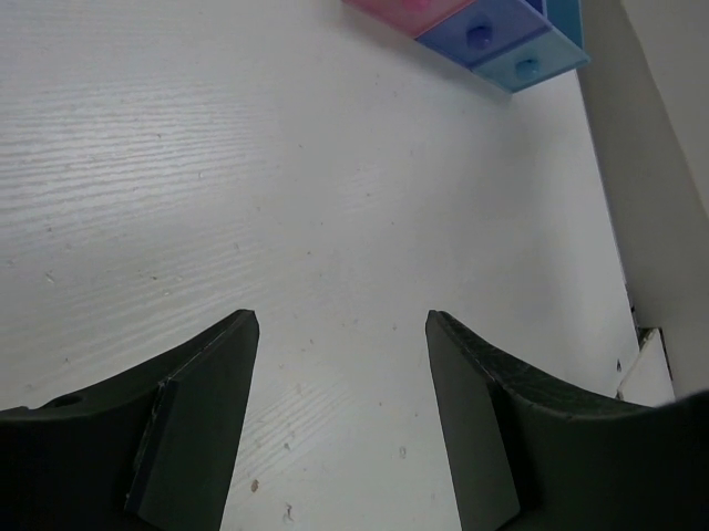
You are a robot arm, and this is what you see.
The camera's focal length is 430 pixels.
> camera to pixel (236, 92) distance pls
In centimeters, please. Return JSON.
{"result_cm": 23.3}
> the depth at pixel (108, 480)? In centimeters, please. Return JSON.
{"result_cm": 6.3}
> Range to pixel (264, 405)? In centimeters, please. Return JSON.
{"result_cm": 22.6}
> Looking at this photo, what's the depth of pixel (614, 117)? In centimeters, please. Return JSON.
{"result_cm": 60.0}
